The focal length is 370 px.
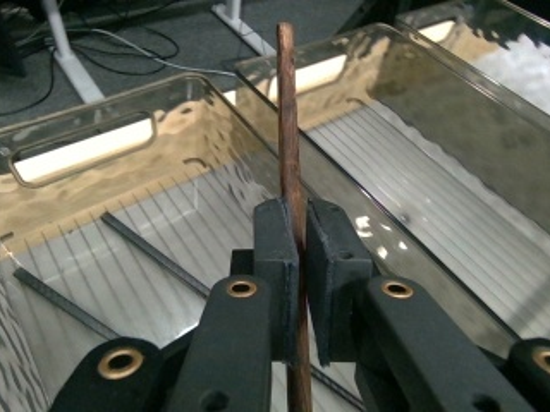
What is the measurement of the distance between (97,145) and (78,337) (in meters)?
0.11

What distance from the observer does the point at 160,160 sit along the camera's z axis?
262 mm

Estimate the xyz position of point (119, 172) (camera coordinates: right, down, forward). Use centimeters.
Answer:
(-10.4, -2.2, 24.7)

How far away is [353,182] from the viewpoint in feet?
0.64

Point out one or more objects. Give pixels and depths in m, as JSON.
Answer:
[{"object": "brown chopstick", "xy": [287, 121], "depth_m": 0.134}]

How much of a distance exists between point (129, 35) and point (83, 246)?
5.083 feet

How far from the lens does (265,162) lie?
0.21m

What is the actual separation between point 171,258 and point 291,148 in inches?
5.50

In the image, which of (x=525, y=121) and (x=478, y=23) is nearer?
(x=525, y=121)

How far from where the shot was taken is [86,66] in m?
1.36

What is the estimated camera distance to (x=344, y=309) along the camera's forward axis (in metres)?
0.08

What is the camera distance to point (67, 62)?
51.74 inches

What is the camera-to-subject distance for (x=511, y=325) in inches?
9.65

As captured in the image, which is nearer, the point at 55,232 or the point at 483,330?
the point at 483,330

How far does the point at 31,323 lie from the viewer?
19.8 centimetres

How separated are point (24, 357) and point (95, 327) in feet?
0.11

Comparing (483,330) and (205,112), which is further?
(205,112)

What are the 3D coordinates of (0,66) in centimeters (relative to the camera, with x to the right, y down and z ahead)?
(-83.8, -42.8, 110.4)
